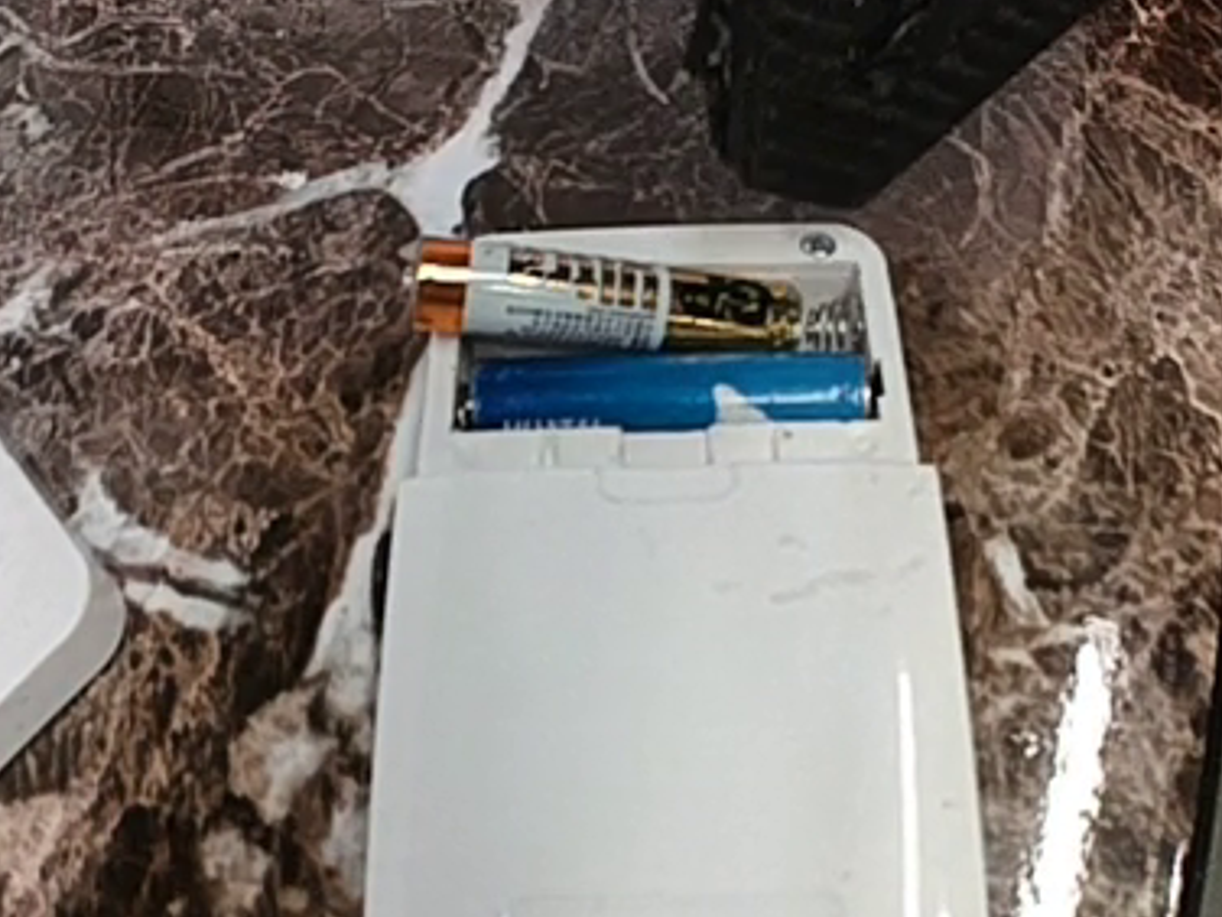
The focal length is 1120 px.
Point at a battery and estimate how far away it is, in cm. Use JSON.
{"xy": [823, 385], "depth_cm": 11.5}
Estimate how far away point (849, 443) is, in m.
0.11
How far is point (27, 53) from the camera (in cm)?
17.2
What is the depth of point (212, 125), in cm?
15.8
